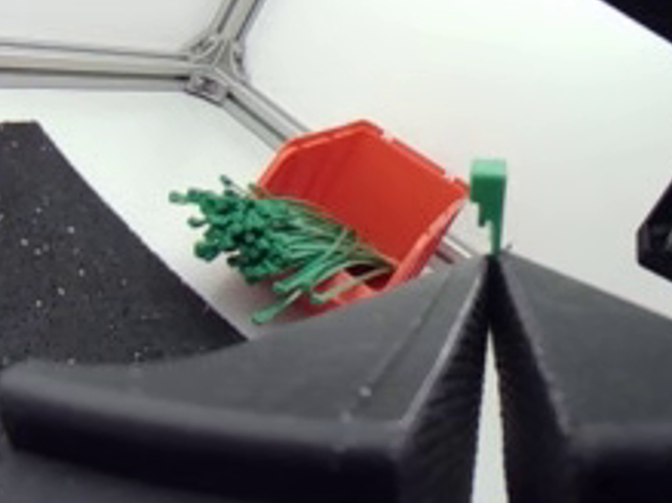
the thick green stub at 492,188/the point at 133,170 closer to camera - The thick green stub at 492,188.
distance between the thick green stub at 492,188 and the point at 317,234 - 46.4 cm.
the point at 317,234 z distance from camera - 57.1 cm.
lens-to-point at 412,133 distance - 84.9 cm.
